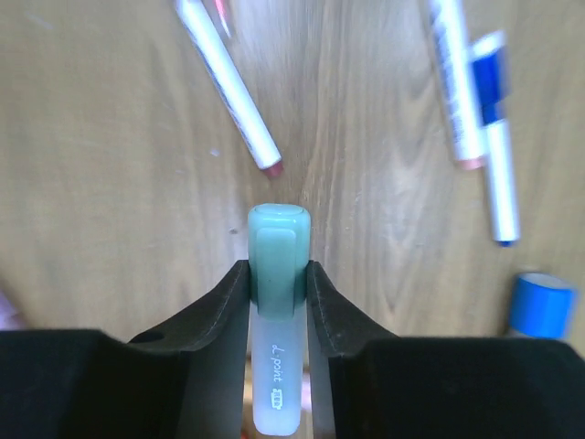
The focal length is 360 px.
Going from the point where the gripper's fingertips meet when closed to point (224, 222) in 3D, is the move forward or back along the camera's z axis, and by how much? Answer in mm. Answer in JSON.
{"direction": "forward", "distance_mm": 58}

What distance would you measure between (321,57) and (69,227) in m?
0.171

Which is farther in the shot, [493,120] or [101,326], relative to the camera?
[101,326]

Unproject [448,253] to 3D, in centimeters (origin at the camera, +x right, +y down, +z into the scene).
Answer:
(9.3, 1.8, 21.5)

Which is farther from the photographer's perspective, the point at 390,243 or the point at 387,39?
the point at 390,243

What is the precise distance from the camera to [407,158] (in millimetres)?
198

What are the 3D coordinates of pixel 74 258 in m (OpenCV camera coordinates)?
(-0.132, 0.021, 0.213)

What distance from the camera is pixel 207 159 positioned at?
0.196m

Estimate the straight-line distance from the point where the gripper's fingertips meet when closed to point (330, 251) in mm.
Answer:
70

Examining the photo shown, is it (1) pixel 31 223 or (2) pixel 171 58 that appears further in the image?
(1) pixel 31 223

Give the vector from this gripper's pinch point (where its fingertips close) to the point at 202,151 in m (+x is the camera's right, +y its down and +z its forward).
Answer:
(-0.044, -0.058, 0.046)

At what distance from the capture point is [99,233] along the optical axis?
0.208 metres

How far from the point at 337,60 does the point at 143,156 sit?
11.5 centimetres

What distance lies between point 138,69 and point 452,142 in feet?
0.555

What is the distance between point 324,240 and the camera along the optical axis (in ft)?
0.694

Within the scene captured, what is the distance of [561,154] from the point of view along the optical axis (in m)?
0.198

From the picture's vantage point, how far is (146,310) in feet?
0.735

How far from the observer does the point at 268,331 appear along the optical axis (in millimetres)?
144

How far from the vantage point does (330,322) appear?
0.084m

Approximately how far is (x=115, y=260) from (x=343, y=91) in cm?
16.3

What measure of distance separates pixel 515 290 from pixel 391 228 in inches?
3.39

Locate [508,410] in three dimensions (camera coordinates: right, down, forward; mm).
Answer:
(18, 16, 30)

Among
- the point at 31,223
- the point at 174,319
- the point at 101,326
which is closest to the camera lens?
the point at 174,319

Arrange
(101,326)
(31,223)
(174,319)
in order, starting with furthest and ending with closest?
(101,326)
(31,223)
(174,319)

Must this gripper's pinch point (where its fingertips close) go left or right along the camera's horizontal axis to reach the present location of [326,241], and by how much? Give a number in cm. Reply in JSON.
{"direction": "right", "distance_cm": 2.5}

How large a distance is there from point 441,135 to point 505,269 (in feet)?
0.309

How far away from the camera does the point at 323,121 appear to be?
0.626 feet
